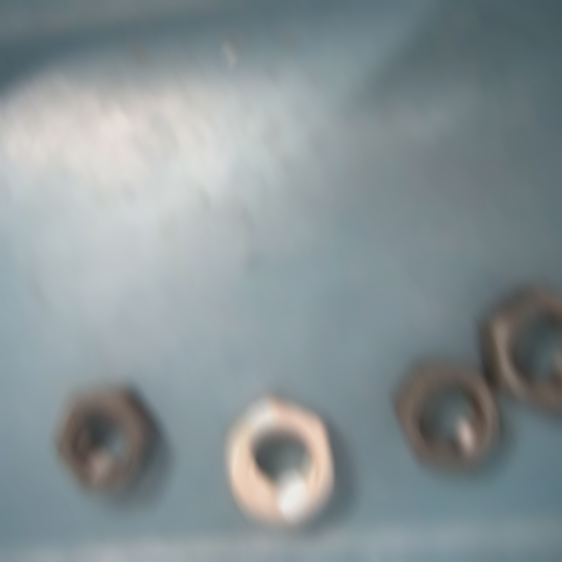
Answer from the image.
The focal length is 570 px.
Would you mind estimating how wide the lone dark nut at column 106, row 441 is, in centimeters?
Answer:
The estimated width of the lone dark nut at column 106, row 441 is 2.2 centimeters.
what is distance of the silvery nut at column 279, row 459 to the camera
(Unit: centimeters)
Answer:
From where the picture was taken, the silvery nut at column 279, row 459 is about 13.4 centimeters away.
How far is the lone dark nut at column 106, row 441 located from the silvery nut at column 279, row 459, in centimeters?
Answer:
The Euclidean distance from the lone dark nut at column 106, row 441 to the silvery nut at column 279, row 459 measures 4.2 centimeters.
